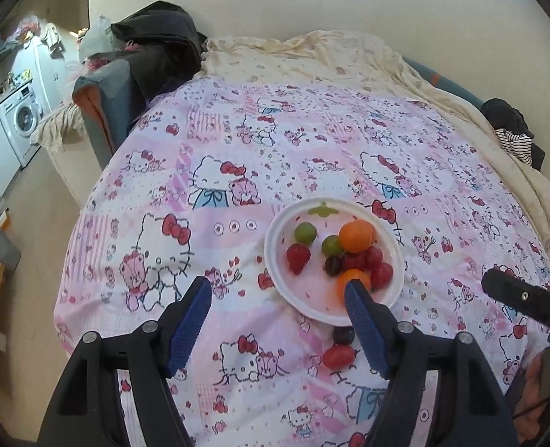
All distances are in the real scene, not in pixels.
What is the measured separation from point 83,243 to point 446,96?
1298 mm

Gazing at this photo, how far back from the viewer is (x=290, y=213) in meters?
0.324

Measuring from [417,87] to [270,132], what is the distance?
0.982 metres

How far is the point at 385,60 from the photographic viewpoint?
99.8 centimetres

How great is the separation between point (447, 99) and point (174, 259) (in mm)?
1169

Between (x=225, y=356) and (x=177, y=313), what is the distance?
0.151 meters

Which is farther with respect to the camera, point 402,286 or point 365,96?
point 365,96

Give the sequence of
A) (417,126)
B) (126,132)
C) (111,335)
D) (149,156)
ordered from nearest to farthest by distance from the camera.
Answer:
(111,335) → (149,156) → (126,132) → (417,126)

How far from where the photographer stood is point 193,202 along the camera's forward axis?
30.8 cm

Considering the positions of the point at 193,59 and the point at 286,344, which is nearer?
the point at 286,344

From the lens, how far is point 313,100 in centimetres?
62.2

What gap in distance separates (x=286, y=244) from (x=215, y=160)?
0.203 metres

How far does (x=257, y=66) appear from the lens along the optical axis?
2.920ft

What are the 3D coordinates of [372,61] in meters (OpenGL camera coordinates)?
(0.596, 0.987, -1.030)

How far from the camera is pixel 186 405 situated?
6.28 inches

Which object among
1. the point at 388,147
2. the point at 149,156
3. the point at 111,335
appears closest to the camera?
the point at 111,335

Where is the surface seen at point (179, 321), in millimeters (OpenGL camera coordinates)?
(-37, -38, -77)

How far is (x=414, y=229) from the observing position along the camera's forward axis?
33.3 cm

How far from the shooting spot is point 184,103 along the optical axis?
44.1 cm

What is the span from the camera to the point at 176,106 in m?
0.416

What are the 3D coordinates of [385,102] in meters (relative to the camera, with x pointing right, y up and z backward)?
(0.443, 0.484, -0.737)

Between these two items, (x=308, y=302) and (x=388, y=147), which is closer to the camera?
(x=308, y=302)

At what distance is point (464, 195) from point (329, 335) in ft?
1.535
